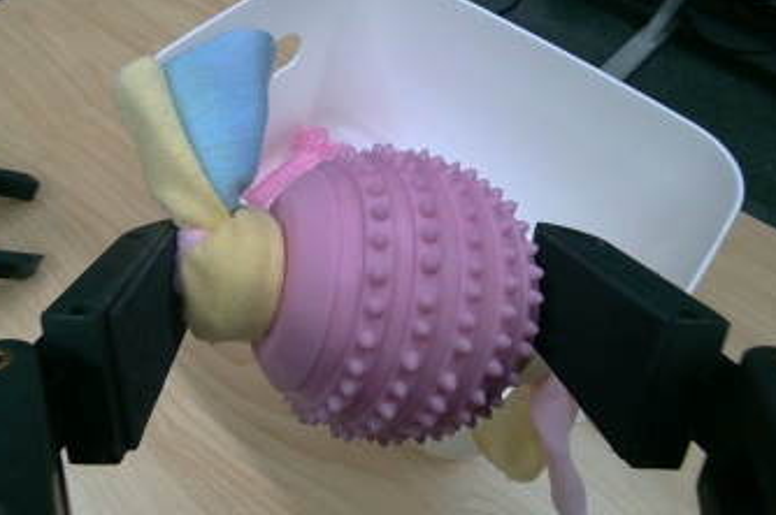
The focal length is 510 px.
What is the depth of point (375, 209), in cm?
8.1
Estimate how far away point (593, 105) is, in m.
0.269
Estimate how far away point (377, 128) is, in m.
0.405
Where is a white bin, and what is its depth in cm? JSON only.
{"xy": [568, 86], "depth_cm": 27.4}
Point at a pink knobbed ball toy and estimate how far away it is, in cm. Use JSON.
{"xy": [405, 295], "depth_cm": 7.9}
